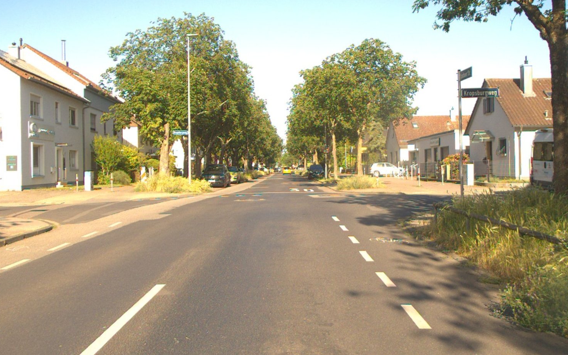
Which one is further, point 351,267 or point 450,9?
point 450,9

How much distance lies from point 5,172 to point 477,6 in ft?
96.7

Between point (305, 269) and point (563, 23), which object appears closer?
point (305, 269)

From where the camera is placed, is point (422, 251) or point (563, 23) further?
point (563, 23)

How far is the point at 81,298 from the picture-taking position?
7.20 m

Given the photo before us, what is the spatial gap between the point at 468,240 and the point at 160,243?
5.56 metres

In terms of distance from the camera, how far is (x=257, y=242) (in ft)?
37.9

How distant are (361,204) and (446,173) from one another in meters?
19.7

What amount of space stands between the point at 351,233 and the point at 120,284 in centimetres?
606

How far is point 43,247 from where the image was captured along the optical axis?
1207 cm

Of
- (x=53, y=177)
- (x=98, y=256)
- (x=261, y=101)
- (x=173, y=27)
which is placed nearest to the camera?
(x=98, y=256)

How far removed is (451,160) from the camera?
39567 mm

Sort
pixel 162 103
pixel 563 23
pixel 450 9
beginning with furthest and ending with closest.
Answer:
pixel 162 103, pixel 450 9, pixel 563 23

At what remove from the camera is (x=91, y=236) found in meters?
13.7

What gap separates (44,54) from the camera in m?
50.6

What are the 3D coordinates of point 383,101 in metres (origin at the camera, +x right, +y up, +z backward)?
(5.56, 4.06, -34.37)

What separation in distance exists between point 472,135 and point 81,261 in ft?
119

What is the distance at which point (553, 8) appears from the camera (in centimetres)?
1179

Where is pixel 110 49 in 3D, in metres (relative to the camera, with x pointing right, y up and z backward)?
(-12.02, 8.45, -43.16)

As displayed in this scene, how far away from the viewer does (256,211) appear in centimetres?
1783

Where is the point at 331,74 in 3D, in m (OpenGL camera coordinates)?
(2.67, 5.52, -34.67)

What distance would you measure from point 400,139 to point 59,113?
38.1 meters

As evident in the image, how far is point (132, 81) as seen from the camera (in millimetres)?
36552
